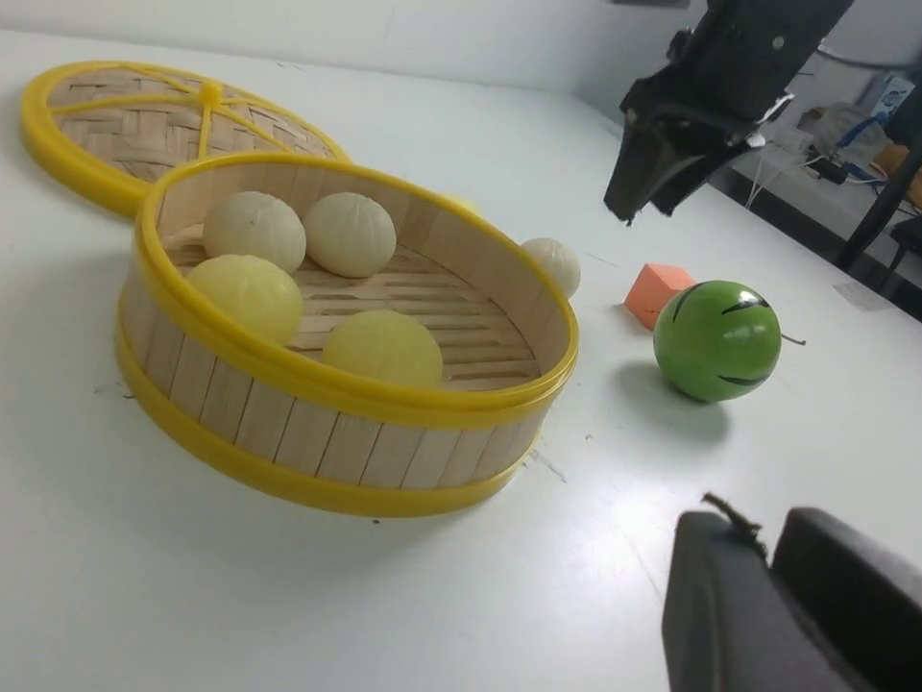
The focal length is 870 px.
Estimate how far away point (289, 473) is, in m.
0.356
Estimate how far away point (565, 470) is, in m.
0.450
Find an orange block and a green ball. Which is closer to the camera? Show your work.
Orange block: pixel (664, 280), depth ≈ 61.4 cm
Green ball: pixel (718, 328), depth ≈ 52.0 cm
Depths: 52.0 < 61.4
Answer: green ball
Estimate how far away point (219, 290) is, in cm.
36.4
